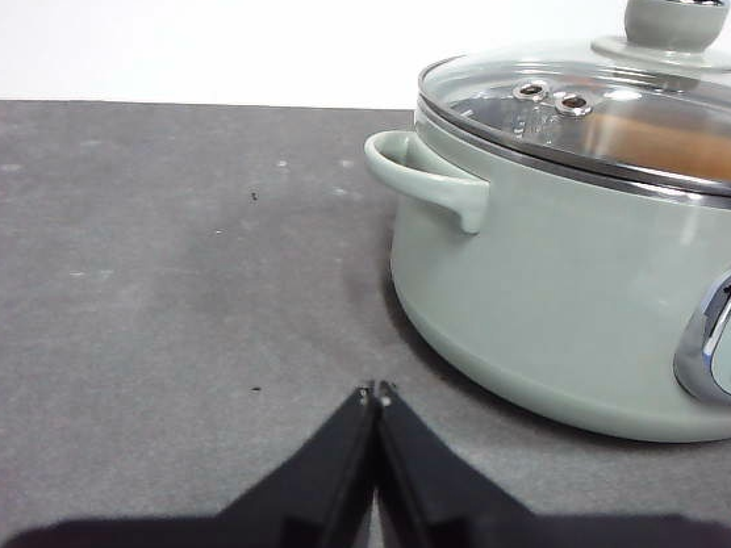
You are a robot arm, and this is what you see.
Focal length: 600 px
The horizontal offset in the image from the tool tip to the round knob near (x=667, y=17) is 0.14 m to the right.
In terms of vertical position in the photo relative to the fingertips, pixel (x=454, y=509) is further down.
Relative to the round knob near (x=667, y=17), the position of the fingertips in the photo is lower.
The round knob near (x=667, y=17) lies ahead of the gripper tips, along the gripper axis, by 0.19 m.
